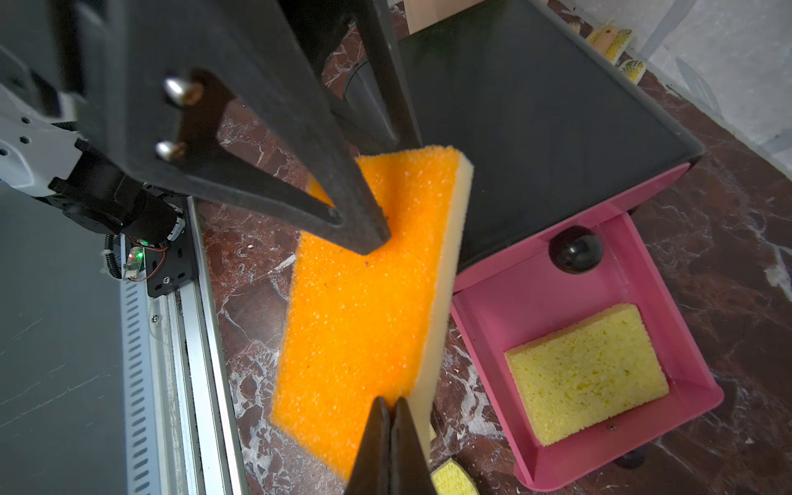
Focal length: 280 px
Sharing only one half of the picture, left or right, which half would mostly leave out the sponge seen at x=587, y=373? left
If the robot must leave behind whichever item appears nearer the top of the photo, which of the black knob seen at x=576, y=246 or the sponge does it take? the sponge
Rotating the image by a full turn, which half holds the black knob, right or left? right
